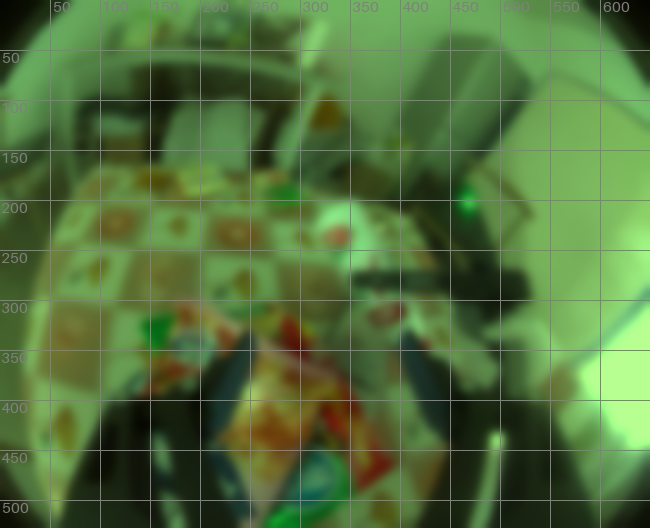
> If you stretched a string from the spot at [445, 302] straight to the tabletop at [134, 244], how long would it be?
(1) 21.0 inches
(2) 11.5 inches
(1)
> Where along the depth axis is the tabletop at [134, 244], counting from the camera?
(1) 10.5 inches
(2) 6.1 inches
(1)
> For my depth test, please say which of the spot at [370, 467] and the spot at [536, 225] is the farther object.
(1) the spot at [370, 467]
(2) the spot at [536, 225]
(2)
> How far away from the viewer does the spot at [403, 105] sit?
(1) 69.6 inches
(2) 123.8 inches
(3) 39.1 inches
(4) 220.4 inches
(1)
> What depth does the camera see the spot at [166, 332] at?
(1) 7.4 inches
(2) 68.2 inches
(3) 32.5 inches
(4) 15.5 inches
(1)
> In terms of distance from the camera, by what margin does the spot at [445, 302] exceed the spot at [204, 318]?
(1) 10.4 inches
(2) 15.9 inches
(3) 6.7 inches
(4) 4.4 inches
(1)
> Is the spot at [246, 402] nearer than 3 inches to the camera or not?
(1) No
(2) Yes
(1)
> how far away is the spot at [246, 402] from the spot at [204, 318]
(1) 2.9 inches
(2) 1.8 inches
(1)
